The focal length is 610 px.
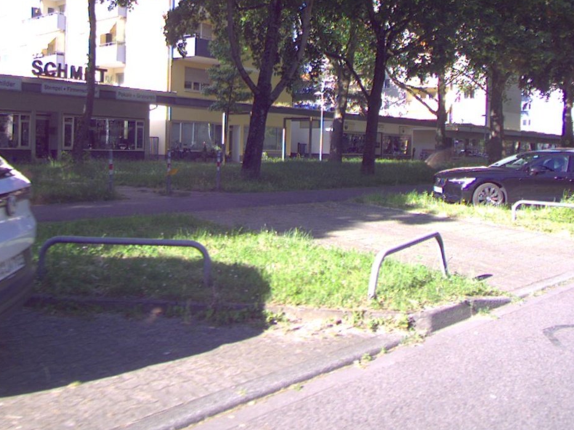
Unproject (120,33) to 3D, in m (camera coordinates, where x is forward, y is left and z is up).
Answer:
(36.46, 10.38, 10.90)

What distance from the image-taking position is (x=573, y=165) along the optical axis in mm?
14974

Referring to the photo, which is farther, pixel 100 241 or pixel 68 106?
pixel 68 106

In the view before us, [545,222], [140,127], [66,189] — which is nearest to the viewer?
[66,189]

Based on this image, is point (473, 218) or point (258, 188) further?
point (258, 188)

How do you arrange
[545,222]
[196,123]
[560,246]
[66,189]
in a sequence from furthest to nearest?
1. [196,123]
2. [545,222]
3. [66,189]
4. [560,246]

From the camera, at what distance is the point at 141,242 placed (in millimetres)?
7685

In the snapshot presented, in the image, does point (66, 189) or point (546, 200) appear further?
point (546, 200)

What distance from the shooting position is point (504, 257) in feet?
29.0

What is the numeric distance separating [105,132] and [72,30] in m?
11.7

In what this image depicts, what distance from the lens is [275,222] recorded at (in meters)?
10.1

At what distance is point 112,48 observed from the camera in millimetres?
36330

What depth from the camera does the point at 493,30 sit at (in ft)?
61.9

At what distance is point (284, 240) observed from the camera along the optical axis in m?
8.20

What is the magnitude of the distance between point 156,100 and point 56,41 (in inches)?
781

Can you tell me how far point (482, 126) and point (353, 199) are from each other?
51.7m

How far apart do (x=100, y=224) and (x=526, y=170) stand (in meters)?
10.0

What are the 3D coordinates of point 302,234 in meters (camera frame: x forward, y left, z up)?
(8.25, -0.17, -0.23)

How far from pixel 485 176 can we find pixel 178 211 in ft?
25.9

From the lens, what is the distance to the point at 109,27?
35.9 metres

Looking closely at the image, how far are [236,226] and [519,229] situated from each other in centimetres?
526

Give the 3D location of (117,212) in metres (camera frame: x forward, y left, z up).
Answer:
(9.67, 2.74, 0.02)

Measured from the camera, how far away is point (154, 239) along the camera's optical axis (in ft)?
25.7
